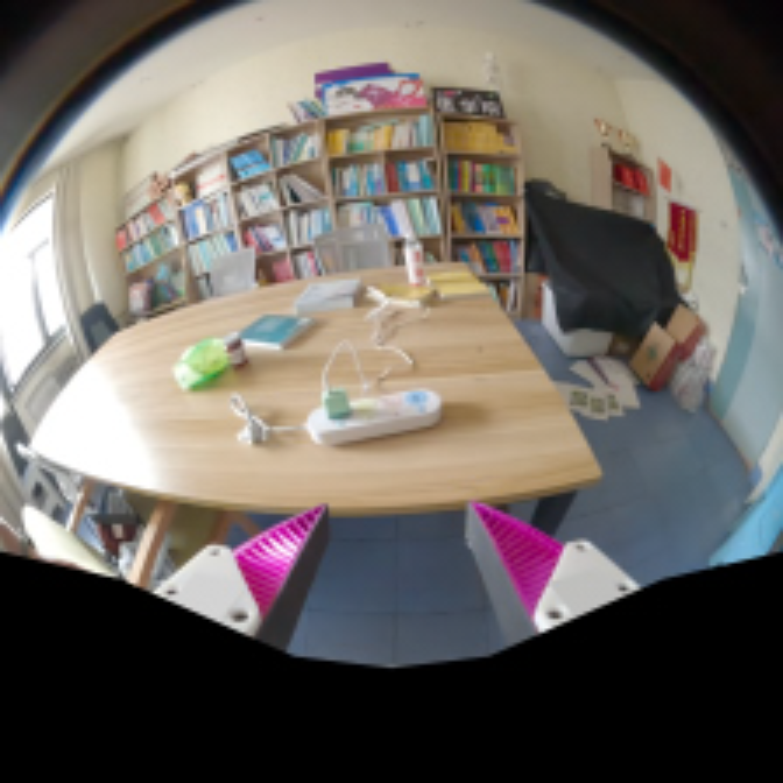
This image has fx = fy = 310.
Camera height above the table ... 380 mm
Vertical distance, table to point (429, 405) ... 35 mm
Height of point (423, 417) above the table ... 26 mm
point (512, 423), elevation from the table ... 0 mm
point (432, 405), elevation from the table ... 35 mm
